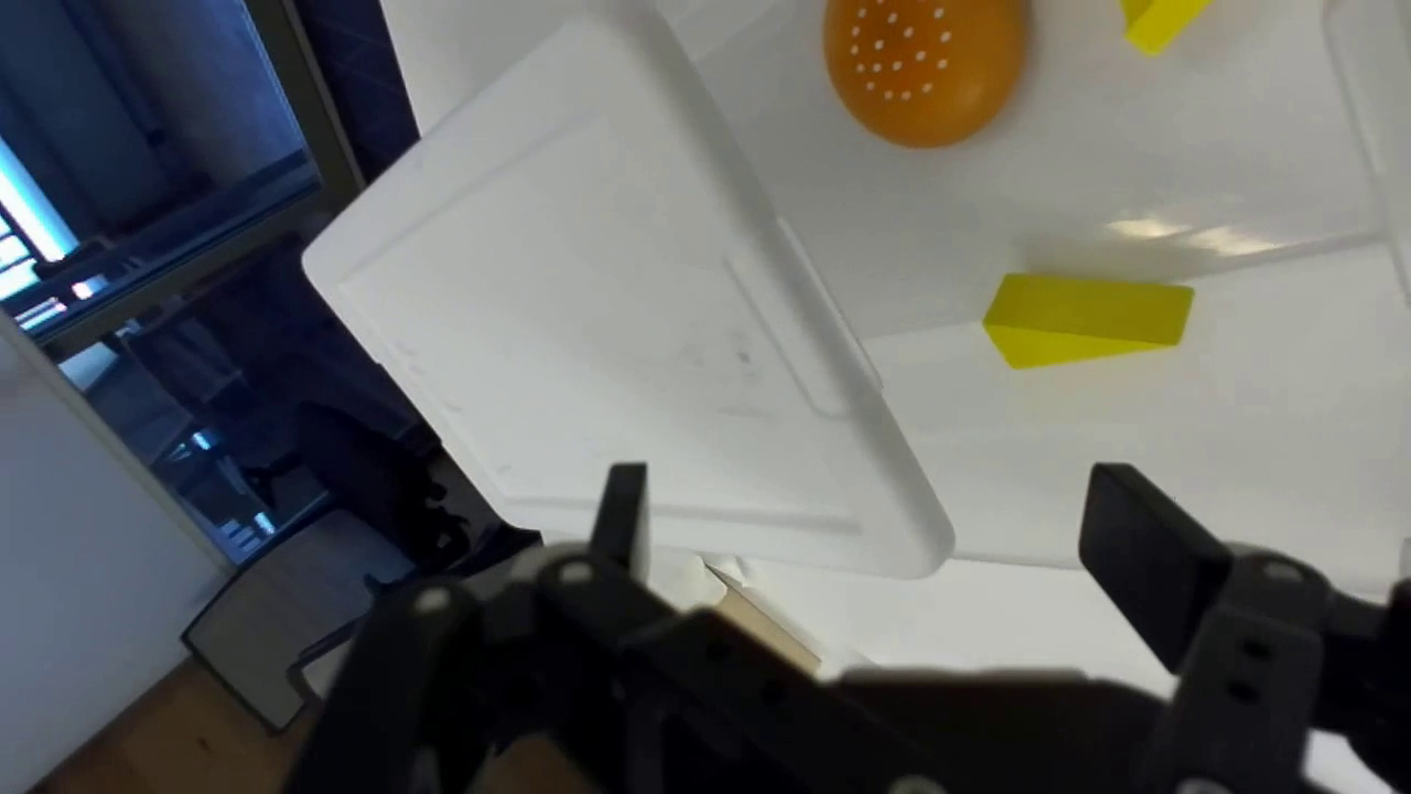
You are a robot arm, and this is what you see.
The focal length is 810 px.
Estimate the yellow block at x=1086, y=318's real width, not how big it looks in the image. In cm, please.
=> For the yellow block at x=1086, y=318, the width is 3.2 centimeters.
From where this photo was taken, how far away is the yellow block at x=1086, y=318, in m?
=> The distance from the camera to the yellow block at x=1086, y=318 is 0.299 meters.
